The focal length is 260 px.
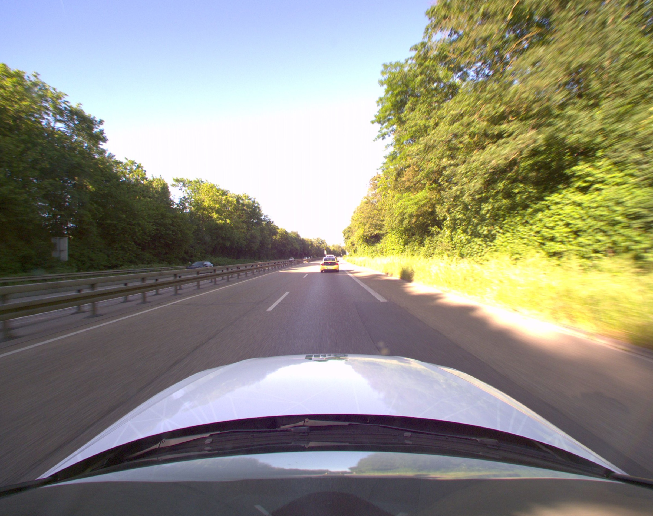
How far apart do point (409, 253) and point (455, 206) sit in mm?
13446

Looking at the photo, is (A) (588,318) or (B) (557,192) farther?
(B) (557,192)

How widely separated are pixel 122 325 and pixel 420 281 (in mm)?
12734

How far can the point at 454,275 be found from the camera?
1067cm

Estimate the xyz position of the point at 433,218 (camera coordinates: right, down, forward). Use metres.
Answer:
(9.65, -3.57, 23.86)

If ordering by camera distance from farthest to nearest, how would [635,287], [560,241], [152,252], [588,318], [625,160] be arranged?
1. [152,252]
2. [560,241]
3. [625,160]
4. [588,318]
5. [635,287]

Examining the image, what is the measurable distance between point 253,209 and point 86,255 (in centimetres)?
5567

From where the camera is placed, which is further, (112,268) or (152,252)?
(152,252)

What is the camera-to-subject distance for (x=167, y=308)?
760 centimetres

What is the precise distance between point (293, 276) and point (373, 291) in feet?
32.6

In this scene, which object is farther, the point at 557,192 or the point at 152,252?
the point at 152,252

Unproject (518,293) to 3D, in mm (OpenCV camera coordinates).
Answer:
(5087, 928, 7034)

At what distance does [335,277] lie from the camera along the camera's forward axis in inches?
723

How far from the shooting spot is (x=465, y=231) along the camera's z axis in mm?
16040

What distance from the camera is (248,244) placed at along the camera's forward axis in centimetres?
6867

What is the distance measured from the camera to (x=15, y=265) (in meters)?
18.7

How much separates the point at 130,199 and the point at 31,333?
1172 inches

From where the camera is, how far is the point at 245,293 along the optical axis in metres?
10.7

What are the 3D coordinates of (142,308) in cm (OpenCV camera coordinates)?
(-550, 149, 777)

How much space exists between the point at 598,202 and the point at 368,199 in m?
30.7

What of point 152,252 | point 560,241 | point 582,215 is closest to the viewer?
point 582,215

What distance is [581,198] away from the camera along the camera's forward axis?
29.9 feet

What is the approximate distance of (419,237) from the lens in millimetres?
24694
